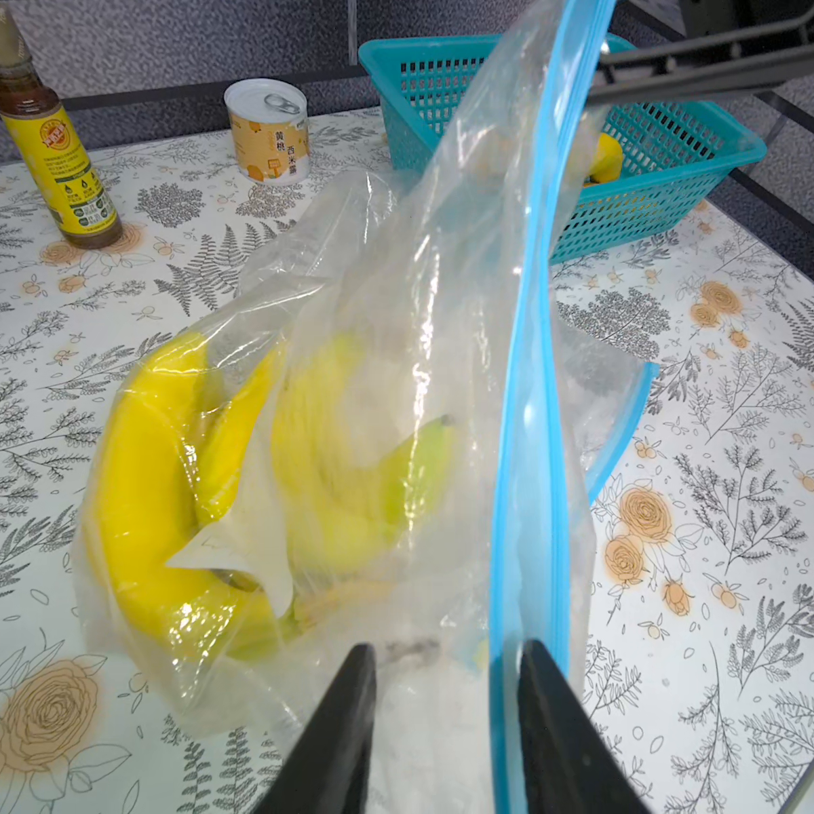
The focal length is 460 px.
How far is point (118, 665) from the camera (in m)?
0.239
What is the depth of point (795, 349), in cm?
46.4
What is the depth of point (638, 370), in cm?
40.9
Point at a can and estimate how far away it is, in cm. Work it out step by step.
Position in the image: (264, 103)
Edge pixels: (231, 134), (307, 129)
Size in pixels = sqrt((307 - 231)**2 + (134 - 129)**2) = 76 px
Real size ~ 7.1 cm
Depth = focal length * real size / size in pixels = 460 * 7.1 / 76 = 43.0 cm
